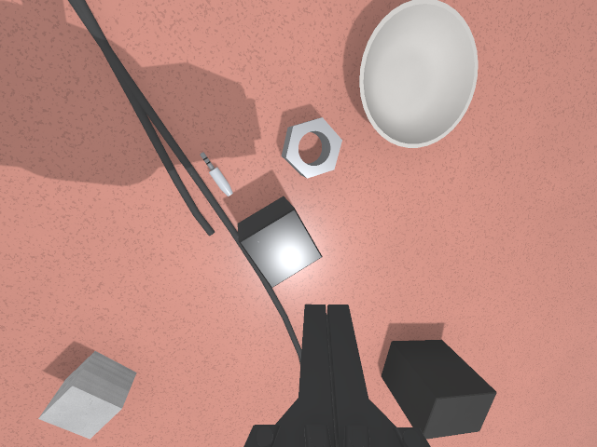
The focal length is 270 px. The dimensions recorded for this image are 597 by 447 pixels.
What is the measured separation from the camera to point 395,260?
269mm

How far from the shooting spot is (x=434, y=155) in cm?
24.5

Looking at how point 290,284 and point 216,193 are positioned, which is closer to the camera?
point 216,193

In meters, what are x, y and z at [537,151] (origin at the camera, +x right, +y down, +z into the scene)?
(0.239, -0.072, 0.270)

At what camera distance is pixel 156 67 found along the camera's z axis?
0.178 meters

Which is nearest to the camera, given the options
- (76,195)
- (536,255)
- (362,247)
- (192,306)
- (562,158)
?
(76,195)

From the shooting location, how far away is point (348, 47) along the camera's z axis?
0.661ft

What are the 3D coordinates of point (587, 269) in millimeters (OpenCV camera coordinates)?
(366, 59, 342)

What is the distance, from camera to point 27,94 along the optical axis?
0.548 ft

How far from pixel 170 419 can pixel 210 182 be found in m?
0.237

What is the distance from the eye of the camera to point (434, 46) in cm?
20.8

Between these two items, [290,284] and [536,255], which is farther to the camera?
[536,255]

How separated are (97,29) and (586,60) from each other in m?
0.401

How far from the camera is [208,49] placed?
182 mm

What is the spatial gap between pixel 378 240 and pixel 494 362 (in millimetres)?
265

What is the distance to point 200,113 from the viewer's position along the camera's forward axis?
0.192 m

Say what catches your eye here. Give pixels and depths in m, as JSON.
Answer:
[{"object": "box", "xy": [437, 388], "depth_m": 0.243}, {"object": "bowl", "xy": [418, 73], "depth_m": 0.215}, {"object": "nut", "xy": [326, 152], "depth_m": 0.207}, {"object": "block", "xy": [277, 241], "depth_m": 0.186}, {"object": "plug", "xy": [217, 176], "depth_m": 0.200}]

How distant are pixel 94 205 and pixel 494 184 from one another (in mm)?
352
